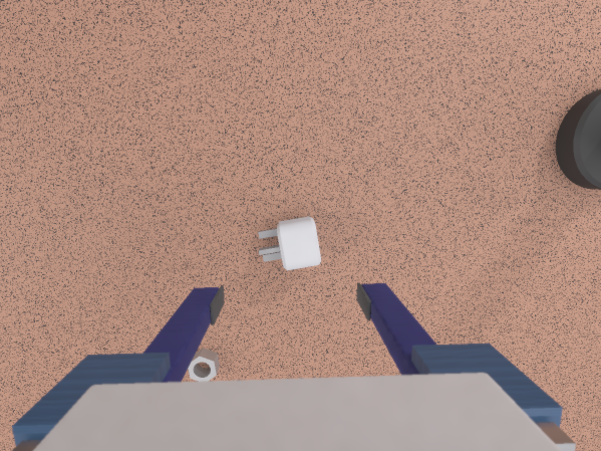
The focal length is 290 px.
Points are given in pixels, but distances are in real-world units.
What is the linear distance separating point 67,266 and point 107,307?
0.174 ft

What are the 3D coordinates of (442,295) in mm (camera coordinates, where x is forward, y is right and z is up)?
(293, 140, -69)

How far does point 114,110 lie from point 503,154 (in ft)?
1.139

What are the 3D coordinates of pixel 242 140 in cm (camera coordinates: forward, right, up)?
(25.8, -5.2, 7.6)

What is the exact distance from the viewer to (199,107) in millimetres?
252

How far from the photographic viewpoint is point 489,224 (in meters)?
0.282

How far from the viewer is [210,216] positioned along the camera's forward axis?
0.884 feet

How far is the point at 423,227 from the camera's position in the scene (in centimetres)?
28.0

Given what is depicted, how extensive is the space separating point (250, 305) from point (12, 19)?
31.3 centimetres

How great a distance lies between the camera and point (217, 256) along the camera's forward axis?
10.89 inches

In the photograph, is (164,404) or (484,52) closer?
(164,404)

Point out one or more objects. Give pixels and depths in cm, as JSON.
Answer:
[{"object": "plug", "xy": [293, 243], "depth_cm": 24.2}, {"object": "nut", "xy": [203, 372], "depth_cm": 29.2}]

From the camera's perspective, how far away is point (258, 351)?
29.6 cm

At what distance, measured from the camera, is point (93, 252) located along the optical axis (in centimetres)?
27.1

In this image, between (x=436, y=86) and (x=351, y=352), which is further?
(x=351, y=352)

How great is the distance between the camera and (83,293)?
0.912 feet

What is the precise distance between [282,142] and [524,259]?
259 millimetres

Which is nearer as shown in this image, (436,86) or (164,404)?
(164,404)
